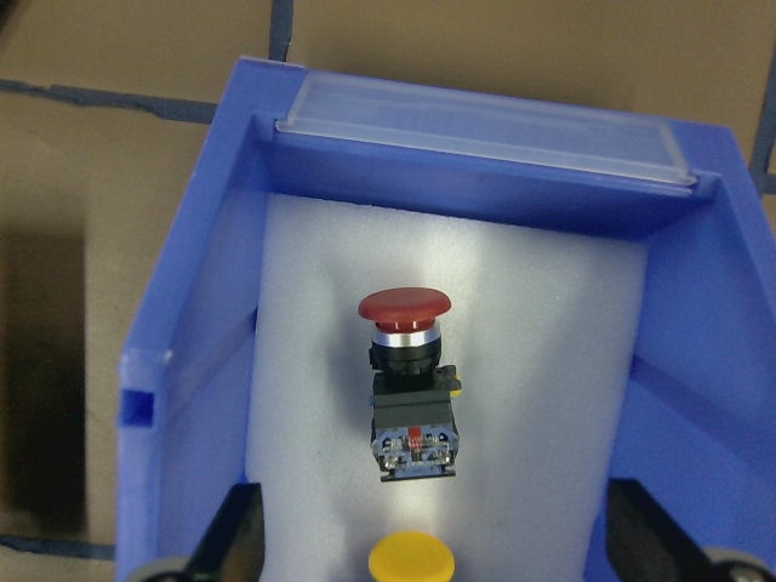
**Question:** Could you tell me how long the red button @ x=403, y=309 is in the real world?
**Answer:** 3.6 centimeters

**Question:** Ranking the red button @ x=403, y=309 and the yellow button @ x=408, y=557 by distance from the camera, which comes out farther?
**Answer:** the yellow button

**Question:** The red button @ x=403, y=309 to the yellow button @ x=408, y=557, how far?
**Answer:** 12.0 centimeters

